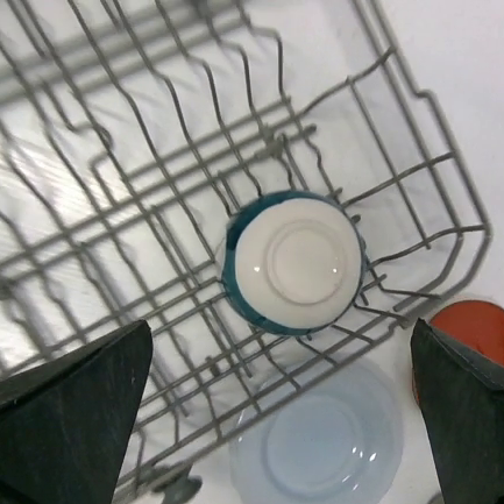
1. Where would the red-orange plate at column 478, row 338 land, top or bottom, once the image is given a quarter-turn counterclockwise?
Top.
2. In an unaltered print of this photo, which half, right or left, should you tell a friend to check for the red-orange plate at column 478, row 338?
Right.
